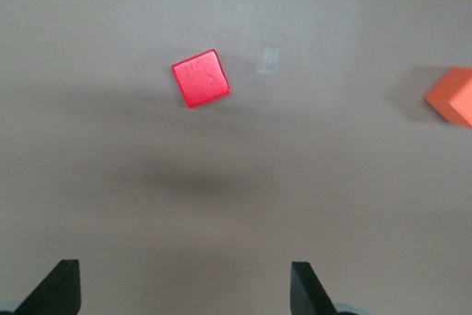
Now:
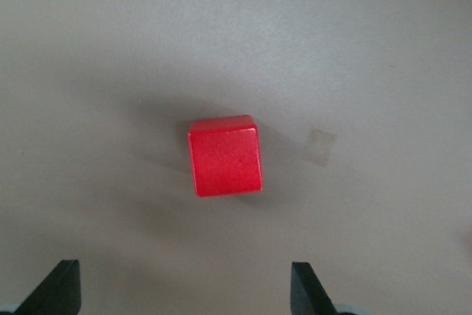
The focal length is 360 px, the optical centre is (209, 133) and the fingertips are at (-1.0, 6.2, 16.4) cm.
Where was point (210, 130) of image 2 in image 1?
[185, 61]
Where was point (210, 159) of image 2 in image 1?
[190, 80]
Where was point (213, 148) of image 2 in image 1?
[190, 72]
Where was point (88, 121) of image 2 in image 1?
[101, 85]
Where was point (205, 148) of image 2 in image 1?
[185, 74]
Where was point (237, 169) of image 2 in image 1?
[210, 82]
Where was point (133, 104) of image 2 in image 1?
[130, 64]
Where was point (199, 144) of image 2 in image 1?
[181, 72]
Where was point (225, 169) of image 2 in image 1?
[202, 84]
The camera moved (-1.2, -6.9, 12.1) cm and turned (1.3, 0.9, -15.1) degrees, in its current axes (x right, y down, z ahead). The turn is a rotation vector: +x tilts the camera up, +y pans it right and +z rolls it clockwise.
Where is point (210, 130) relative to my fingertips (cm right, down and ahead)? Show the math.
In image 1: (185, 61)
Lens distortion: small
Corrected for the turn = (185, 61) rotated by (-1.3, -0.9, 15.1) degrees = (198, 65)
Parallax in y = 65 - 130 = -65 px
Pixels from centre = 65 - 133 = -68 px
Depth = (focal length * move down - pixels from centre * move ahead) / parallax = (360 * (-6.9) - (-68) * 12.1) / (-65) = (-2484 - (-822.8)) / (-65) = -1661.2 / (-65) = 25.6 cm
Right of the camera = (x - centre x) * depth / focal length = (210 - 209) * 25.6 / 360 = 0.1 cm
Down from the camera = (y - centre y) * depth / focal length = (130 - 133) * 25.6 / 360 = -0.2 cm
From the fingertips = (right, down, depth) - fingertips = (0.1, -0.2, 25.6) - (-1.0, 6.2, 16.4) = (1.1, -6.4, 9.2) cm
If I closed now, would that point be between the fingertips? no
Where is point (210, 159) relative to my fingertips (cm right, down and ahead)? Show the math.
In image 1: (190, 80)
Lens distortion: small
Corrected for the turn = (190, 80) rotated by (-1.3, -0.9, 15.1) degrees = (198, 84)
Parallax in y = 84 - 159 = -75 px
Pixels from centre = 84 - 133 = -49 px
Depth = (focal length * move down - pixels from centre * move ahead) / parallax = (360 * (-6.9) - (-49) * 12.1) / (-75) = (-2484 - (-592.9)) / (-75) = -1891.1 / (-75) = 25.2 cm
Right of the camera = (x - centre x) * depth / focal length = (210 - 209) * 25.2 / 360 = 0.1 cm
Down from the camera = (y - centre y) * depth / focal length = (159 - 133) * 25.2 / 360 = 1.8 cm
From the fingertips = (right, down, depth) - fingertips = (0.1, 1.8, 25.2) - (-1.0, 6.2, 16.4) = (1.1, -4.4, 8.8) cm
If I closed now, would that point be between the fingertips? no
